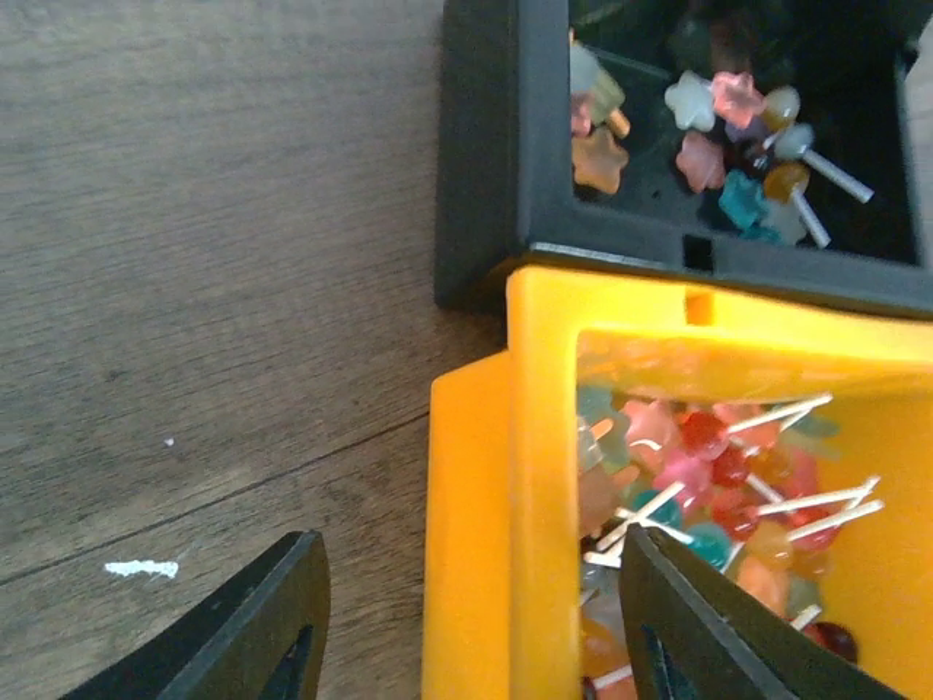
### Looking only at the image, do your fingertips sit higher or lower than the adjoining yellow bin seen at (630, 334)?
The fingertips are lower in the image.

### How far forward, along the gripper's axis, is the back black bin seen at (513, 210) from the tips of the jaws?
About 2.4 cm, forward only.

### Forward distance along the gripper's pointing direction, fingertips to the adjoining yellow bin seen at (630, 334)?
Still 2.1 cm.

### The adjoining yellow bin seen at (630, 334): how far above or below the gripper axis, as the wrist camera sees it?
Estimate: 3.2 cm up.

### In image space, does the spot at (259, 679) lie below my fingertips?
Yes.

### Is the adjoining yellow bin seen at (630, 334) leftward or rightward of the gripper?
I'm going with right.

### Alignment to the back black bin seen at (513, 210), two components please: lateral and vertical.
0.6 cm to the right and 5.3 cm up should do it.

